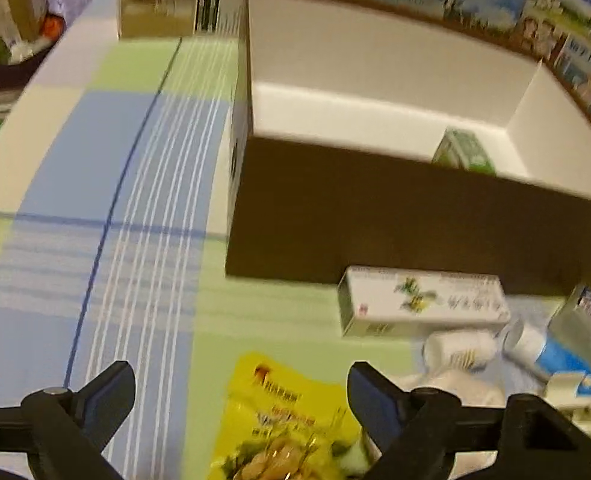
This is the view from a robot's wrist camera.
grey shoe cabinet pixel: Not in view.
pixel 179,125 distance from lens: 39 cm.
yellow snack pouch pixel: 285,432
